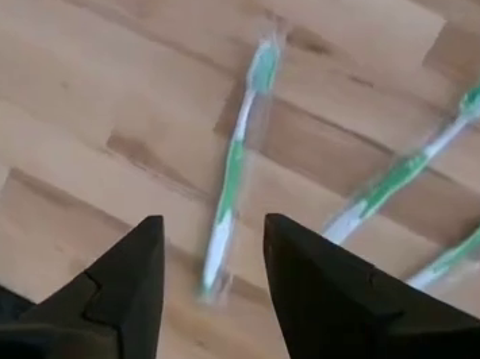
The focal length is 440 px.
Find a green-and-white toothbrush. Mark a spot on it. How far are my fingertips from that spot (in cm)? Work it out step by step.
Where the fingertips would meet: pixel (221, 229), depth ≈ 10.9 cm
Green-and-white toothbrush: pixel (268, 54), depth ≈ 29.1 cm
Ahead = object depth − fingertip depth = 29.1 − 10.9 = 18.2 cm
Right of the fingertips ≈ 4.9 cm
Down from the fingertips ≈ -8.5 cm
Straight-line distance = √(ahead² + right² + down²) = √(18.2² + 4.9² + (-8.5)²) = 20.7 cm
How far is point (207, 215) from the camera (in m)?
0.314
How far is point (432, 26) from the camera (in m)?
0.280
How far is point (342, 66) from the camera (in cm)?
28.9
